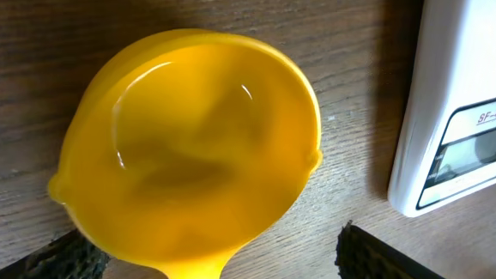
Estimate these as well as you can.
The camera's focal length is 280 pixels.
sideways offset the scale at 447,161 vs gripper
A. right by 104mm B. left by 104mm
A
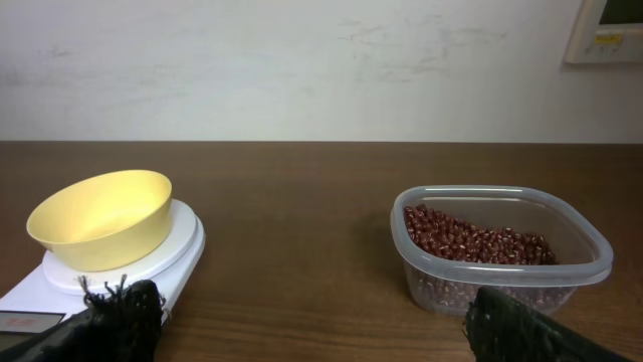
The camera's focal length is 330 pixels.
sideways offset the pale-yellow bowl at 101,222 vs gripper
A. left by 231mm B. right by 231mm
A
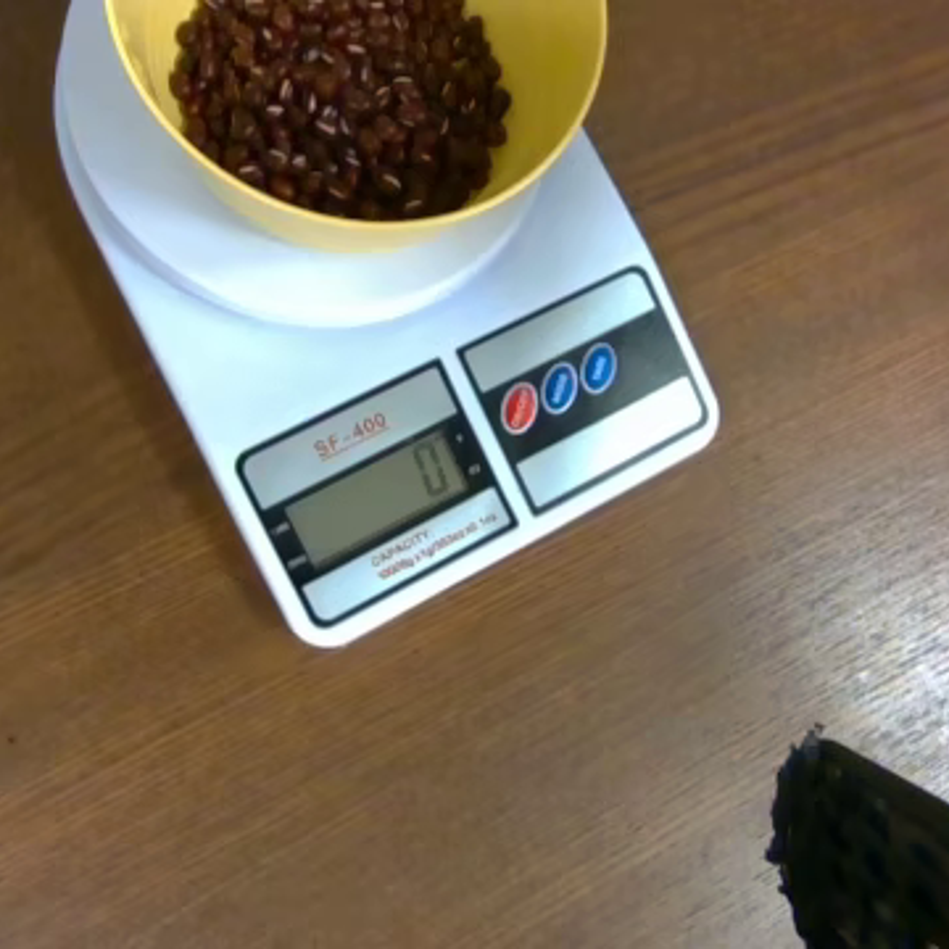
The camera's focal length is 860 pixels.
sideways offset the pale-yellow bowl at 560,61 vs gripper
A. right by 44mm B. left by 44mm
A
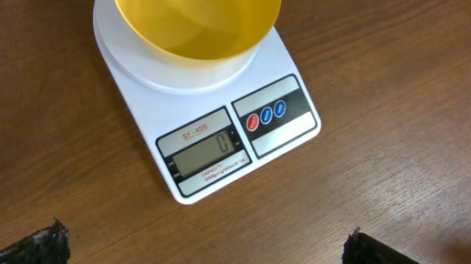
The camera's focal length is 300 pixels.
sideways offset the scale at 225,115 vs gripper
Right by 13mm
